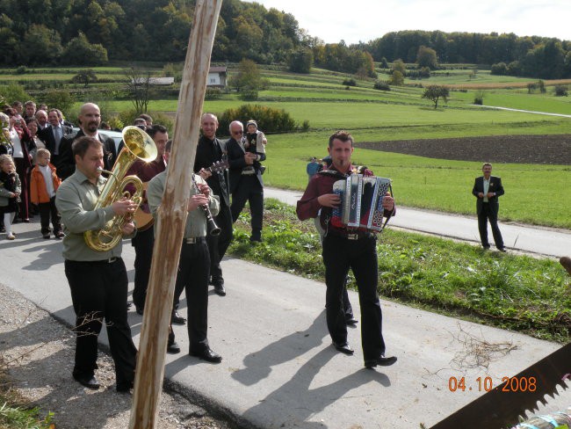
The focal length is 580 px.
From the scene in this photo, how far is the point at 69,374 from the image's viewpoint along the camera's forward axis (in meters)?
5.78

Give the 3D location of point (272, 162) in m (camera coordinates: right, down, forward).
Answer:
(-0.76, -3.14, 34.81)

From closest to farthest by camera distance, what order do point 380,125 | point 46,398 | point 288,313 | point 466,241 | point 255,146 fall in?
point 46,398
point 288,313
point 255,146
point 466,241
point 380,125

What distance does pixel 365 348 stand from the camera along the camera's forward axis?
5789 mm

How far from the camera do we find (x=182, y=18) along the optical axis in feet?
143

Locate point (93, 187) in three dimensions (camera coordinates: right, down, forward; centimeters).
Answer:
(-180, -25, 543)

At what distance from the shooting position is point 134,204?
5.24 m

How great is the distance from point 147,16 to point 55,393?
64738 mm

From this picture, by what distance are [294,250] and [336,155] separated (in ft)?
15.6

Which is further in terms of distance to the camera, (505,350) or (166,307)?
(505,350)

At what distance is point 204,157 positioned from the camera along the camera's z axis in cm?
864

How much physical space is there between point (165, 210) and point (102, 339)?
358cm

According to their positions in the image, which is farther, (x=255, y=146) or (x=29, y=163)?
(x=29, y=163)

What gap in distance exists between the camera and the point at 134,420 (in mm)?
3727

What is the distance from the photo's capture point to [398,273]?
8750 mm

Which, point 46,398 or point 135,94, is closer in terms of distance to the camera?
point 46,398

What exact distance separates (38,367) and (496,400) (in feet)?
14.5

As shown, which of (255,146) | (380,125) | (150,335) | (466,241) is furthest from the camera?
(380,125)

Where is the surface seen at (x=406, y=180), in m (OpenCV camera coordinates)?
(5.57, -1.56, 26.73)

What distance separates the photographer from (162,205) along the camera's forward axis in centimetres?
366

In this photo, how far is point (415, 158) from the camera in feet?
125

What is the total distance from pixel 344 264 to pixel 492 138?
148 ft

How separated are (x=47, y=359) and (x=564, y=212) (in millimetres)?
15407
